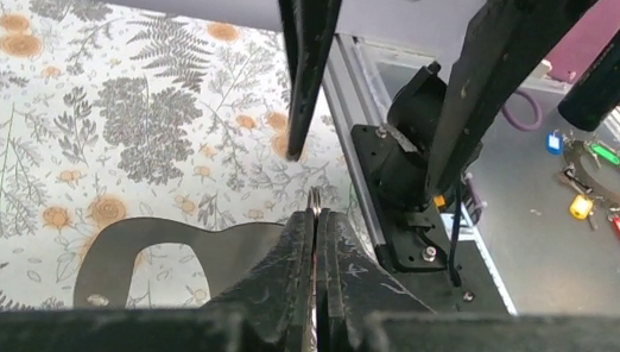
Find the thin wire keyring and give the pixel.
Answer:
(316, 205)

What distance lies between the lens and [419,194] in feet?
1.70

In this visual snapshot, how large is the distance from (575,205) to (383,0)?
1.282 feet

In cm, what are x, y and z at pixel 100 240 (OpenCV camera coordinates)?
(-16.9, 5.2, 41.9)

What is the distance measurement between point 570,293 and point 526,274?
53 millimetres

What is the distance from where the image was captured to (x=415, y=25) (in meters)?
0.79

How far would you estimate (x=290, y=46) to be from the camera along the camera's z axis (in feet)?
0.63

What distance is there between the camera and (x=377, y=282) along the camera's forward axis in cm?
9.0

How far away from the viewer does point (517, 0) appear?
6.02 inches

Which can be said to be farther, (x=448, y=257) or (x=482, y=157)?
(x=482, y=157)

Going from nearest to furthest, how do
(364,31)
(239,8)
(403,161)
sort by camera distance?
(403,161) < (239,8) < (364,31)

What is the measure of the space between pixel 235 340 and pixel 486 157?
669 mm

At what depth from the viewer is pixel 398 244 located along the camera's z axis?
50.2cm

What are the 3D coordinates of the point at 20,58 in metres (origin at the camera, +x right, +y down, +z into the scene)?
(-0.298, -0.121, 0.531)

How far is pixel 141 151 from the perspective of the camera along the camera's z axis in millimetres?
495

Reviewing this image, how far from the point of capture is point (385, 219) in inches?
20.42

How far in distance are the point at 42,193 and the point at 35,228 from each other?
0.121 ft

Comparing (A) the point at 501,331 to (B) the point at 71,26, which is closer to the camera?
(A) the point at 501,331
